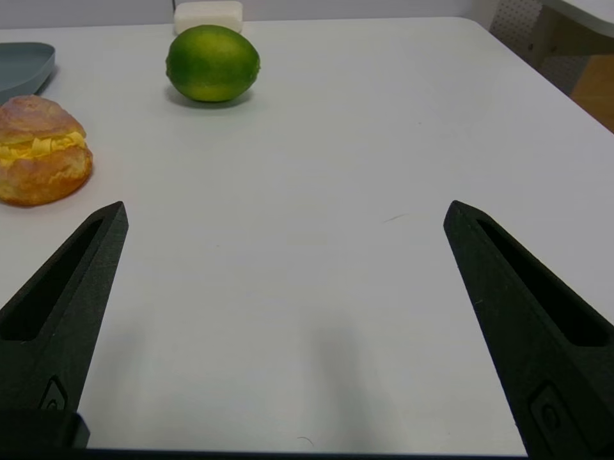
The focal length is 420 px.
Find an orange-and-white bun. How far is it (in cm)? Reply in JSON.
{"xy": [33, 152], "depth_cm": 26.7}
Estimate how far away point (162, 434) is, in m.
0.176
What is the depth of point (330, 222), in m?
0.273
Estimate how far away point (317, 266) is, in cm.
24.4
